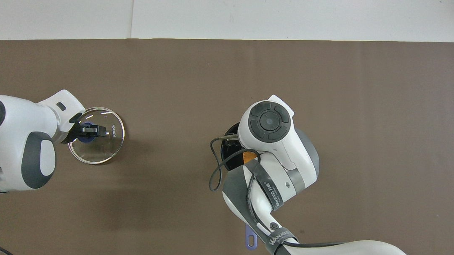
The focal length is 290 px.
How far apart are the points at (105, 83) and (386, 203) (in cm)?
93.3
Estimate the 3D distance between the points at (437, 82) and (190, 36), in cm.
80.6
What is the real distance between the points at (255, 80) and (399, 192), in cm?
55.6
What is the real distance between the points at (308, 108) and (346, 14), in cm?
35.1
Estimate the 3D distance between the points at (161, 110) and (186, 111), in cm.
7.8
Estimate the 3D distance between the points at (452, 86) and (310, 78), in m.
0.453
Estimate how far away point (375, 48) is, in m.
0.931
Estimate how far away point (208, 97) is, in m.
0.900
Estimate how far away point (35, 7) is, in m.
0.956
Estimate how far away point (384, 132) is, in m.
0.893
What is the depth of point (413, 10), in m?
0.961
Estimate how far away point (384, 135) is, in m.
0.893
